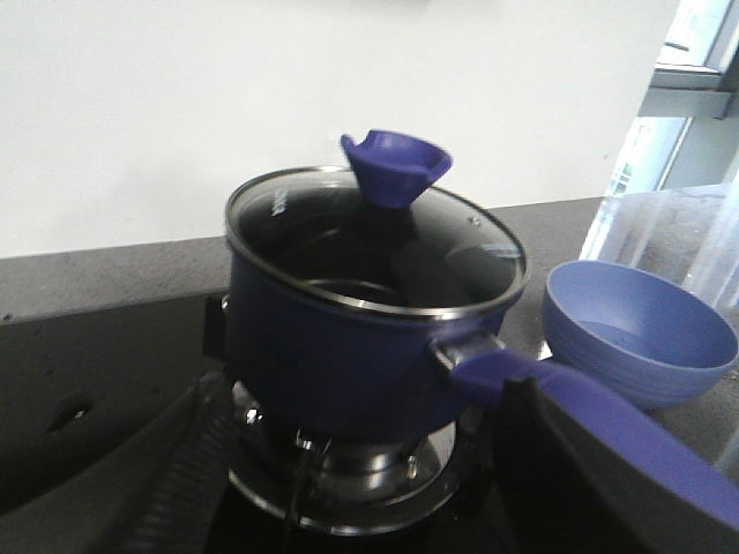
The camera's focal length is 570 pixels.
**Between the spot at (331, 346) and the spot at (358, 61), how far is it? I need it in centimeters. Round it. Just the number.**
37

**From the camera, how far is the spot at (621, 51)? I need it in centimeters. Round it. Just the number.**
74

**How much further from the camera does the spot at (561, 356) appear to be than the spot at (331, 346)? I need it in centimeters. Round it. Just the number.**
18

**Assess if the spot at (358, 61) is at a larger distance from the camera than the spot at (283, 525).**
yes

